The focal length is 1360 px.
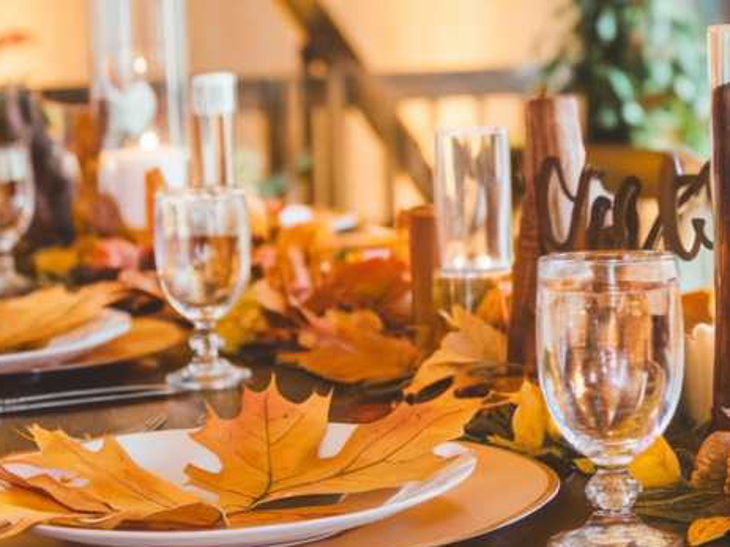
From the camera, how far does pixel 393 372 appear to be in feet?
3.29

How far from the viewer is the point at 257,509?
698 mm

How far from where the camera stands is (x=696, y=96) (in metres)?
3.42

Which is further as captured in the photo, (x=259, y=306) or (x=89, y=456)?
(x=259, y=306)

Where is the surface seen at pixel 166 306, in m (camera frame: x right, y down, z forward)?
(-0.20, 0.03, 1.41)

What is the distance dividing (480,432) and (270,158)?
331cm

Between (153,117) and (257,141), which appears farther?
(257,141)

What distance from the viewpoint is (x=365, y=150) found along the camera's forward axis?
16.4ft

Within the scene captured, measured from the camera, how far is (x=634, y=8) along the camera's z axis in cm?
335

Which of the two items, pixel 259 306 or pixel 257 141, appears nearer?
pixel 259 306

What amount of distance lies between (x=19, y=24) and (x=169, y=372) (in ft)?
12.6

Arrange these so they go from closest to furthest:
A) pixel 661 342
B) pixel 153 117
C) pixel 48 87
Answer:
pixel 661 342
pixel 153 117
pixel 48 87

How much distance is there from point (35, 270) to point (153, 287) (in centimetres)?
47

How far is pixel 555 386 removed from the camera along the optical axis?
0.63 m

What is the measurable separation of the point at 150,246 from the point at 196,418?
594 mm

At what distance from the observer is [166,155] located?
1.68 m

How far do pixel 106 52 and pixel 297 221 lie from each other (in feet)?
1.20

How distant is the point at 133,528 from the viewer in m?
0.64

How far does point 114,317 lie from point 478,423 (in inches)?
19.0

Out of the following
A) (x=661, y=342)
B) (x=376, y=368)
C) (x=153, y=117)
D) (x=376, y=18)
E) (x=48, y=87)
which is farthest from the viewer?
(x=376, y=18)

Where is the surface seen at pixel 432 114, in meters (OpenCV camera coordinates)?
(0.21, -0.48, 4.09)

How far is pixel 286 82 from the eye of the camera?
13.3 ft

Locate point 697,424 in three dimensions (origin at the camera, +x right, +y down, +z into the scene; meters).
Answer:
(0.20, 0.09, 0.81)
